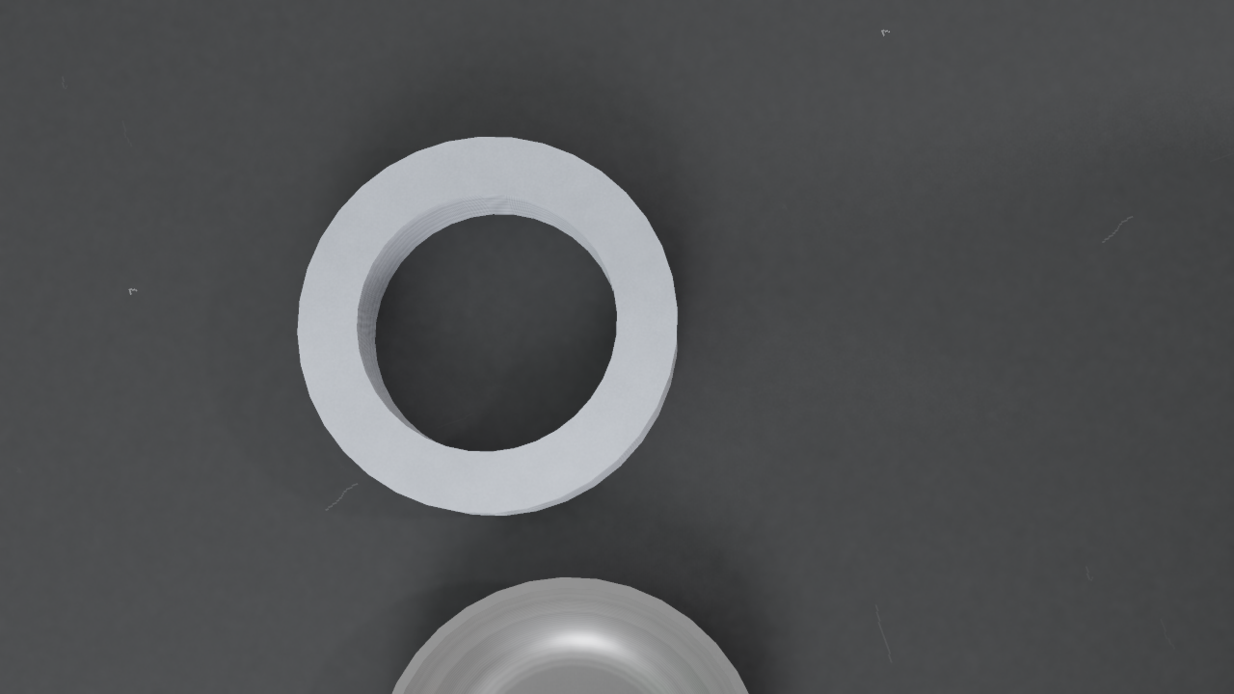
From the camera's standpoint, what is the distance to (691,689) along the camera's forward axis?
1.288 feet

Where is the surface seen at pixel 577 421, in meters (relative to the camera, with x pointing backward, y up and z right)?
(-0.391, -0.021, -0.011)

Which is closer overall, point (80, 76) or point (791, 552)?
point (791, 552)

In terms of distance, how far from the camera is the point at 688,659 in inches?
15.35

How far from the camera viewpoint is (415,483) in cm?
39.1

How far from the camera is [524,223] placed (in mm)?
426

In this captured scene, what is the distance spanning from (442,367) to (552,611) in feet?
0.270

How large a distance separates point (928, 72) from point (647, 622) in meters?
0.190

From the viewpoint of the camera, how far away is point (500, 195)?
403 millimetres

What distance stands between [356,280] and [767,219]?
126mm

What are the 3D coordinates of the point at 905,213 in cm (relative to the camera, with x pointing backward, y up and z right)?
(-42.0, 4.1, 8.9)

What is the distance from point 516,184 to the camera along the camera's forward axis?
40.3 cm

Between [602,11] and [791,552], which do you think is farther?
[602,11]

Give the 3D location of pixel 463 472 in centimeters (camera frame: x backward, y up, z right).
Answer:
(-39.0, -3.6, -4.4)

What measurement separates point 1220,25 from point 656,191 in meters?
0.183

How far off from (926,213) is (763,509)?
4.09 inches

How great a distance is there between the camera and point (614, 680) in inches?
15.71

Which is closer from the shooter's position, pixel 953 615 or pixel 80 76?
pixel 953 615

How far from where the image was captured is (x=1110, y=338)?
1.349 feet

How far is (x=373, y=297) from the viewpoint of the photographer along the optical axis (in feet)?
1.360
